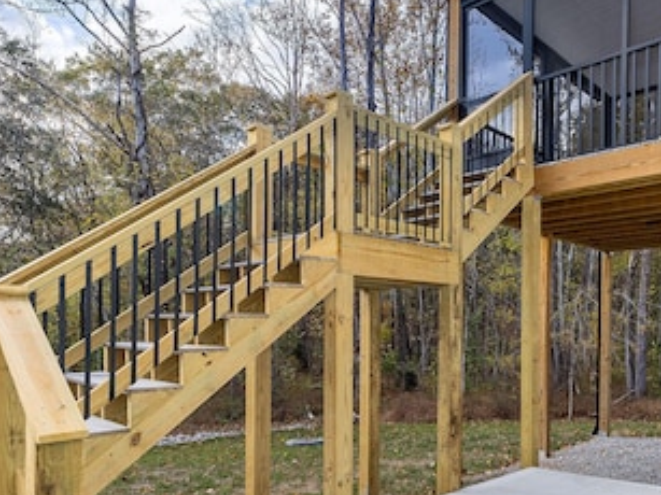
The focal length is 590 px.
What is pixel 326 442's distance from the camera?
393 centimetres

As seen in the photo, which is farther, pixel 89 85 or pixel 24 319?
pixel 89 85

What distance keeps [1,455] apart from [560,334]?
1203 centimetres

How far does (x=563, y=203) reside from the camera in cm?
603

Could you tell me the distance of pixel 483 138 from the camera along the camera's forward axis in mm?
6923

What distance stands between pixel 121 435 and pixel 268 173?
1.71 meters

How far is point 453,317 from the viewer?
4.78 meters

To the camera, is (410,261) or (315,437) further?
(315,437)

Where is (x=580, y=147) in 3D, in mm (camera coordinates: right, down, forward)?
(2491, -1013, 5678)

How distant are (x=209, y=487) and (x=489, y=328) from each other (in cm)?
934

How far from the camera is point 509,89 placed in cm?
560

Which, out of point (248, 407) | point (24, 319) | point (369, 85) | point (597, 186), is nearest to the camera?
point (24, 319)

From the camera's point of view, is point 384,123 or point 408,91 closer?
point 384,123

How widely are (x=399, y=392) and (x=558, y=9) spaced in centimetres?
865

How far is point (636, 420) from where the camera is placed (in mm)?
10310

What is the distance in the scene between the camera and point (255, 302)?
3905 mm

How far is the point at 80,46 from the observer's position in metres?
13.1

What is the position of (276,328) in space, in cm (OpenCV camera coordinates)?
(-29, 50, 368)

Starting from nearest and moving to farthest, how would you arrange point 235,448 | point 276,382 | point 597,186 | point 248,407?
point 248,407
point 597,186
point 235,448
point 276,382

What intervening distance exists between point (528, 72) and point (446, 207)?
2103 millimetres

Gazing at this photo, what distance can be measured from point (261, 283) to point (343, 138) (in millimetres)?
1109

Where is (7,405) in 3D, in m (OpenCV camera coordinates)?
(-1.27, 0.67, 2.73)

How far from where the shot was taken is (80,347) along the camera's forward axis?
14.3 ft
